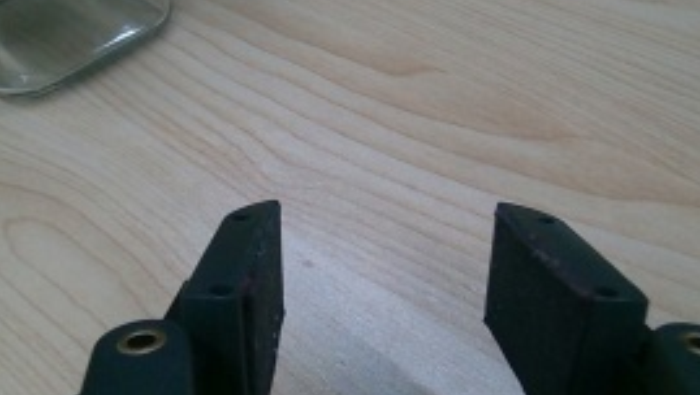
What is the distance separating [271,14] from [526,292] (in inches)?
6.44

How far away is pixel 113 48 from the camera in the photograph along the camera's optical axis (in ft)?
0.653

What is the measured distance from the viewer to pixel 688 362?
0.063 meters

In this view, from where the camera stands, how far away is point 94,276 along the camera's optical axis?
0.138m

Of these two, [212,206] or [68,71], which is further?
[68,71]

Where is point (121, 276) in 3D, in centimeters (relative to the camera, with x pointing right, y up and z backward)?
(-5.7, -2.0, -13.8)

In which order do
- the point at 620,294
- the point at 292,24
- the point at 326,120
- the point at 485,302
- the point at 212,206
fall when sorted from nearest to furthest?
the point at 620,294
the point at 485,302
the point at 212,206
the point at 326,120
the point at 292,24

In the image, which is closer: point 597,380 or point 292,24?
point 597,380

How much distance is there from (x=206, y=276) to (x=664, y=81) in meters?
0.183

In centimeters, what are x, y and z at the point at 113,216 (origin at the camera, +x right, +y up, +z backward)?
(-6.4, -0.5, -15.0)

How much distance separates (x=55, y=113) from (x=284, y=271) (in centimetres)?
9.5

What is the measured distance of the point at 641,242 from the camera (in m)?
0.152

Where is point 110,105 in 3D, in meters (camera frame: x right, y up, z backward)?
(-0.076, 0.029, -0.180)

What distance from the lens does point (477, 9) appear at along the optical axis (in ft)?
0.733

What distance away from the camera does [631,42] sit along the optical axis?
0.697 ft

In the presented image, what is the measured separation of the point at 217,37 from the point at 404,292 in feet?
0.397

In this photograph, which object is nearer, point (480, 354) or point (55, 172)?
point (480, 354)

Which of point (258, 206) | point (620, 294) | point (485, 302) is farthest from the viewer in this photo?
point (485, 302)

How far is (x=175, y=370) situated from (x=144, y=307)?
0.248 ft

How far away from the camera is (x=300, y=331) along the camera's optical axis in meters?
0.130

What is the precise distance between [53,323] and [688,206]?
170 millimetres

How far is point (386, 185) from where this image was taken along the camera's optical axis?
0.162m

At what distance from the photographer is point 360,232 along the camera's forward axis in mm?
150
